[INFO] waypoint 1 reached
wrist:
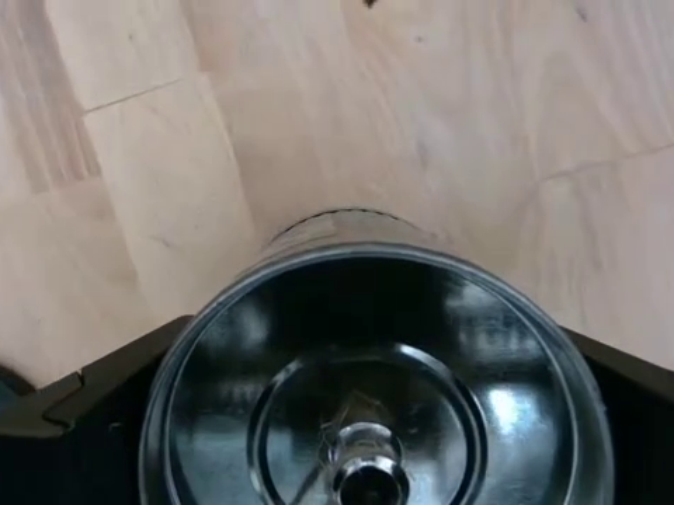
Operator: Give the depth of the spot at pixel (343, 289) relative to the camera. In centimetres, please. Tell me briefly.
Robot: The spot at pixel (343, 289) sits 7.2 cm from the camera.
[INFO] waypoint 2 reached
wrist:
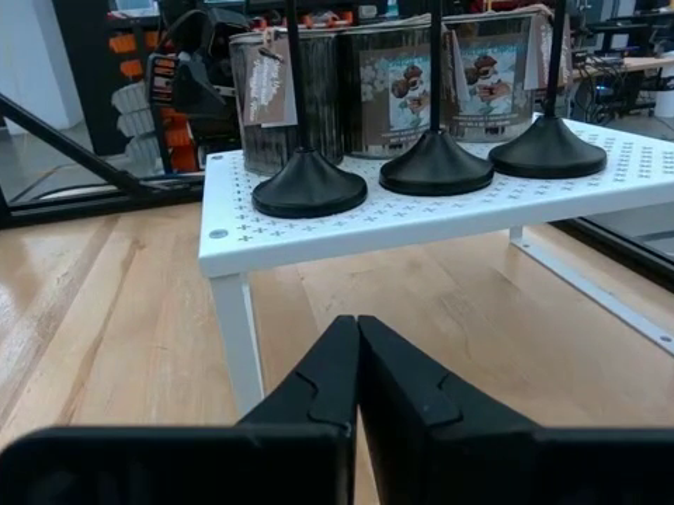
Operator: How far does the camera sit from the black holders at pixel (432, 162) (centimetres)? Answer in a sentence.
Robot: Seen from the camera, the black holders at pixel (432, 162) lie at a depth of 26.7 cm.
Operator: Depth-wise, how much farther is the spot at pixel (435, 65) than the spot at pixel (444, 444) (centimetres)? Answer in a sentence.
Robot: The range offset of the spot at pixel (435, 65) beyond the spot at pixel (444, 444) is 21.1 cm.
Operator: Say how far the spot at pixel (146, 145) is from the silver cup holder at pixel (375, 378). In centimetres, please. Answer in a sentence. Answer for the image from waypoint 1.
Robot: A straight line from the spot at pixel (146, 145) to the silver cup holder at pixel (375, 378) would be 12.4 cm long.
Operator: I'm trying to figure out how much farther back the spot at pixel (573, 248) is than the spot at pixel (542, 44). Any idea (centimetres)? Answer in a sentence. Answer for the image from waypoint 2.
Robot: With the spot at pixel (542, 44) set to zero depth, the spot at pixel (573, 248) sits at 15.2 cm.
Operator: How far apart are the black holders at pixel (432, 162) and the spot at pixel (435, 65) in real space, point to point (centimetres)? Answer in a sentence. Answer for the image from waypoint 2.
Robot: distance from the black holders at pixel (432, 162) to the spot at pixel (435, 65) is roughly 5.5 cm
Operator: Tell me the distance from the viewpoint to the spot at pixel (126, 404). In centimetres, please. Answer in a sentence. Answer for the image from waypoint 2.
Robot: Relative to the camera, the spot at pixel (126, 404) sits at a depth of 31.7 cm.
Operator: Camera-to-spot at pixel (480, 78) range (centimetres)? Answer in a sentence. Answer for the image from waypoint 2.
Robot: The spot at pixel (480, 78) has a depth from the camera of 34.9 cm.
